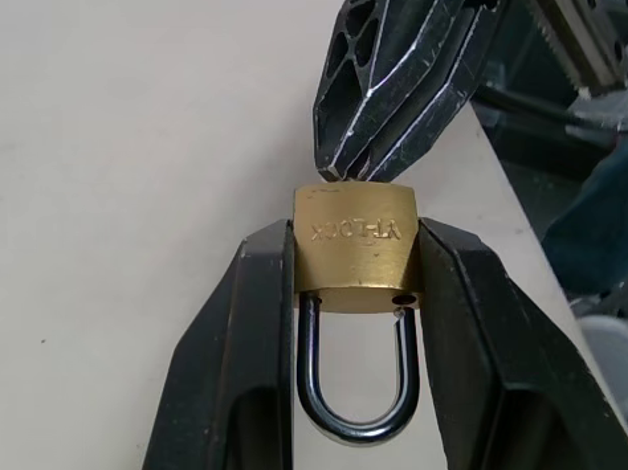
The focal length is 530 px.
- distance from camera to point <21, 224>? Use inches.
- The camera is 11 in from point <21, 224>.
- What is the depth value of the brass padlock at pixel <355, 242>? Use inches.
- The brass padlock at pixel <355, 242> sits about 4 in away.
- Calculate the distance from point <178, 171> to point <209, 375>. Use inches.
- It comes to 10 in.
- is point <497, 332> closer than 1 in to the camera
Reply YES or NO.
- NO.
